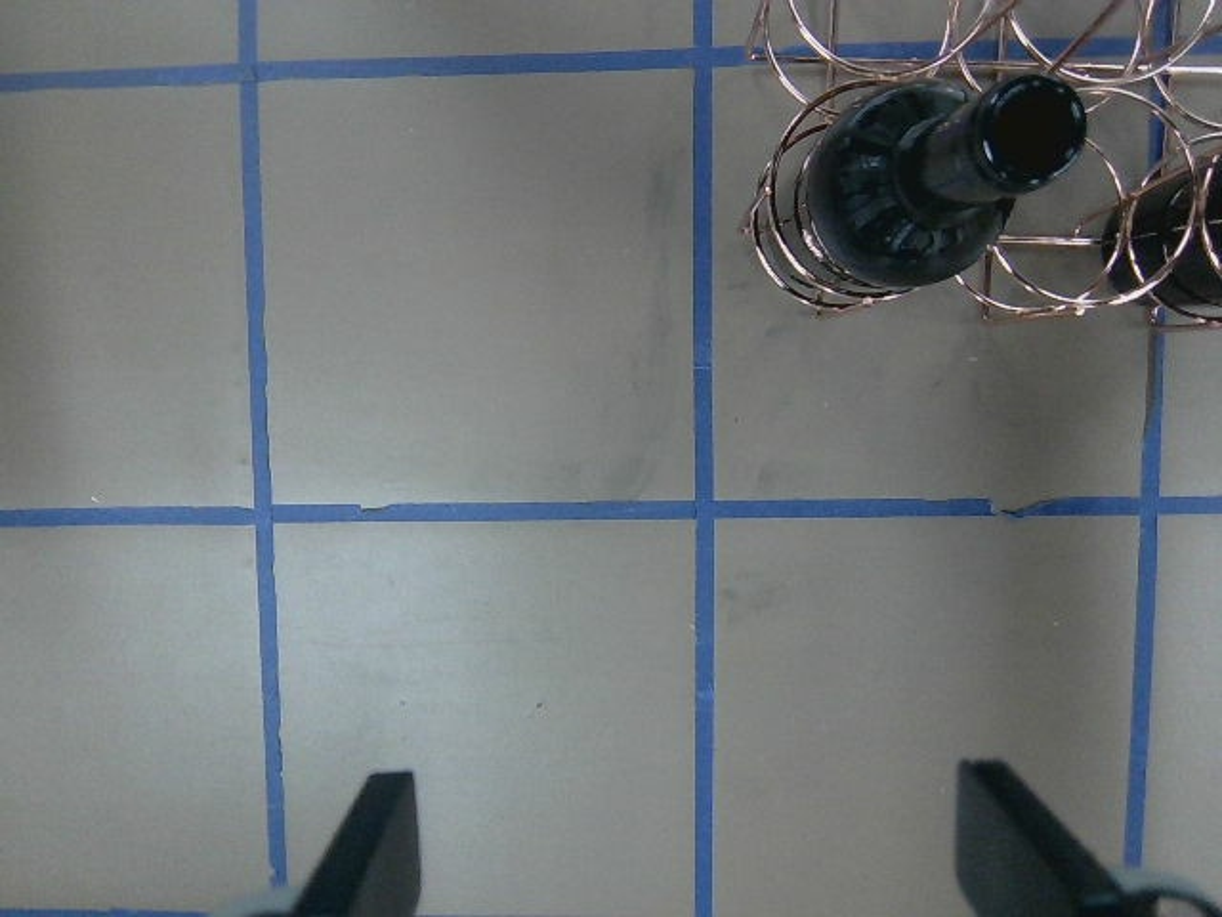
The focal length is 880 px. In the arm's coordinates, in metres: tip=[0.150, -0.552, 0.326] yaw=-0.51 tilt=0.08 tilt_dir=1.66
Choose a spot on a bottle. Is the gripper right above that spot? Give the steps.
Bottle: pixel (919, 172)
Going straight down, the gripper lands at: (668, 551)
Gap right in the image ≈ 0.077 m
Gap up in the image ≈ 0.141 m
Image right, in the arm's axes = (cos(yaw), sin(yaw)) = (cos(-0.51), sin(-0.51)) = (0.873, -0.488)
Image up, in the arm's axes = (-sin(yaw), cos(yaw)) = (0.488, 0.873)
Move = gap right × image right + gap up × image up = 0.077 × (0.873, -0.488) + 0.141 × (0.488, 0.873) = (0.136, 0.086) m
Target = tip + move = (0.150, -0.552) + (0.136, 0.086) = (0.286, -0.466) m
Length of the move = √(0.136² + 0.086²) = 0.161 m
Lined up (within 0.02 m)? 0.161 ≥ 0.02, so no
